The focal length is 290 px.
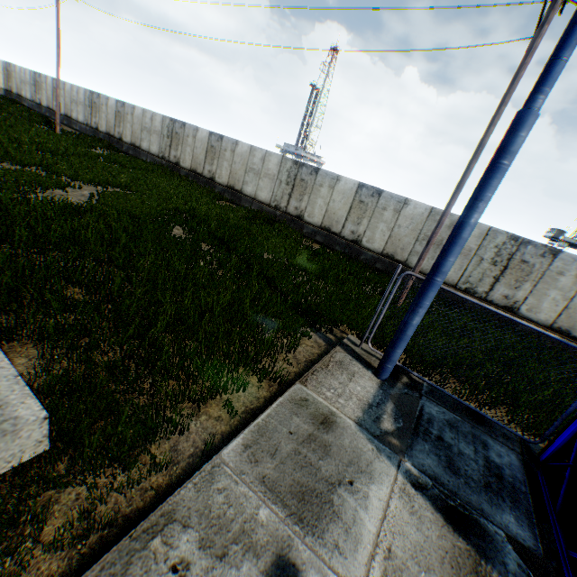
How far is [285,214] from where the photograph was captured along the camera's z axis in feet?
56.0

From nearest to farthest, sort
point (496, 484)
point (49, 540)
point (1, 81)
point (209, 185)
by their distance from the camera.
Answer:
point (49, 540) < point (496, 484) < point (209, 185) < point (1, 81)

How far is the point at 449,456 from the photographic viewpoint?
186 inches

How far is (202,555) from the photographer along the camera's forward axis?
266cm

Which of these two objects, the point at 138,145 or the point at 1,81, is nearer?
the point at 138,145

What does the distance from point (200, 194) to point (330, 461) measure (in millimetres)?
15641

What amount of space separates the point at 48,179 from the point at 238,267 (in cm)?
847

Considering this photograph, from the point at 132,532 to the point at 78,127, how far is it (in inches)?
1375

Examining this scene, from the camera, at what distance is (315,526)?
3.18m

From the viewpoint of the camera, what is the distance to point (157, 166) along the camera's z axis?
21.2 metres

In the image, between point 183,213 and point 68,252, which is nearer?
point 68,252

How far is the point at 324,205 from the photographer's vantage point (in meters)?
15.7

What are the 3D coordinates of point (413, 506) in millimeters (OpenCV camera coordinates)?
(1621, 2827, 3746)

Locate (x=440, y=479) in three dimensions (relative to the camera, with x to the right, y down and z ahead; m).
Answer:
(2.24, 2.82, 4.26)

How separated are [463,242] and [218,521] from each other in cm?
521

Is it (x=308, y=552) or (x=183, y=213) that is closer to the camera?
(x=308, y=552)

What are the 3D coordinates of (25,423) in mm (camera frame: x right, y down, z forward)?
(-2486, 1275, 2729)

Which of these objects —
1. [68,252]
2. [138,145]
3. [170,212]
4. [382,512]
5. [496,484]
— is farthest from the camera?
[138,145]

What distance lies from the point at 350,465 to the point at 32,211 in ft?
31.1

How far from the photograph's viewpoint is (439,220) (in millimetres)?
9188

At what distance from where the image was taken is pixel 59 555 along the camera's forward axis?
251cm

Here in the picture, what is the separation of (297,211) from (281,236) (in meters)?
3.14

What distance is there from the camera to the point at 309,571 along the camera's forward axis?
9.21ft
